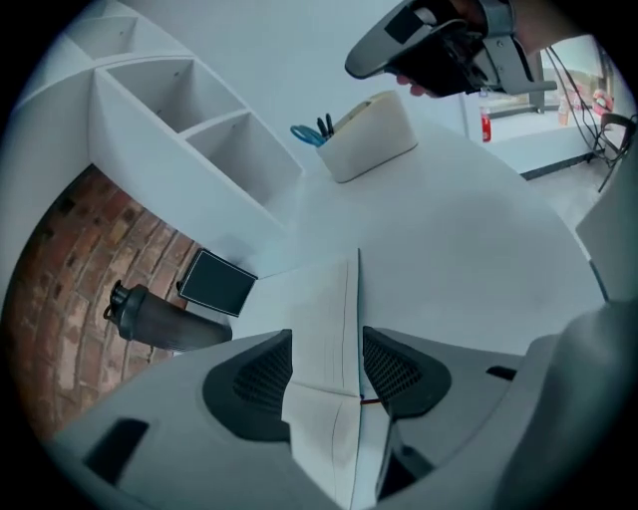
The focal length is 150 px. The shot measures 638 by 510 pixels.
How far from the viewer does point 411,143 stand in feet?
0.651

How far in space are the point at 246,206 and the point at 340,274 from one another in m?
0.192

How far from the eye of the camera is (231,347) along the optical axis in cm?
6.1

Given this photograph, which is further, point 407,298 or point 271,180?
point 271,180

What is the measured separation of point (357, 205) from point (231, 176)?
464 mm

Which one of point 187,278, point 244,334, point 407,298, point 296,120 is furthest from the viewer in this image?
point 296,120

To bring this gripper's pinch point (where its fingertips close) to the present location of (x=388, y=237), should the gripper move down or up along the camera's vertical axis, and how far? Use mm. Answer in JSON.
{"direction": "up", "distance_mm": 74}

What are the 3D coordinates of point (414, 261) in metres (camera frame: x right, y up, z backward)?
(0.089, -0.006, -0.133)

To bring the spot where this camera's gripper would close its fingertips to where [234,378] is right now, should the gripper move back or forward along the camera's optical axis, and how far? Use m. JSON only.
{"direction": "back", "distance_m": 0.069}

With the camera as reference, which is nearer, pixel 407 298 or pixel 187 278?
pixel 407 298

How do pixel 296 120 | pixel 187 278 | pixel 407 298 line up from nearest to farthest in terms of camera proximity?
pixel 407 298 < pixel 187 278 < pixel 296 120

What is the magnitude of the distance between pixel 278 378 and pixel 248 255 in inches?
13.10

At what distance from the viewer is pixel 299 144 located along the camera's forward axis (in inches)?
19.72

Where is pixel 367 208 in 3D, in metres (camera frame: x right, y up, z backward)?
(0.064, 0.067, -0.203)

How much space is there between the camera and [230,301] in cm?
23.8

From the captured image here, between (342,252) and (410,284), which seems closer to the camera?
(410,284)

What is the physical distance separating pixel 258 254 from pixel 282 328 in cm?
19.9

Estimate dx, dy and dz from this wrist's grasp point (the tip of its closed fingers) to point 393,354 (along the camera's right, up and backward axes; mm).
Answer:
(26, 7, 50)

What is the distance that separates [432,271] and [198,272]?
0.303 metres

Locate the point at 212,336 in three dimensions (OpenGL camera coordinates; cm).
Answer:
(-19.1, -14.1, -21.2)

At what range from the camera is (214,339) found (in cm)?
21.3

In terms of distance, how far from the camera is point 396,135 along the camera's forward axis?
0.190 m

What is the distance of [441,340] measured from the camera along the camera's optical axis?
0.089 meters

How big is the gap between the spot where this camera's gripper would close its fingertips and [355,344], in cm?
3.9

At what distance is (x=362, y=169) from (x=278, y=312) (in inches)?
10.65

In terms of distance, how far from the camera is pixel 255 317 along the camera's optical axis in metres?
0.226

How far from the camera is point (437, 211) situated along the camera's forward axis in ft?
0.459
